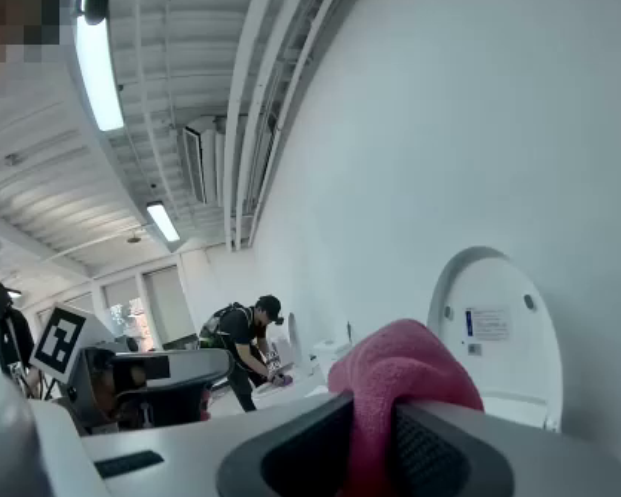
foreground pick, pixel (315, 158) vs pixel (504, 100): pixel (504, 100)
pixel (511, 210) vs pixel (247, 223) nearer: pixel (511, 210)
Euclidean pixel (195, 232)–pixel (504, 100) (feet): 14.7
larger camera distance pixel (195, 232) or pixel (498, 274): pixel (195, 232)
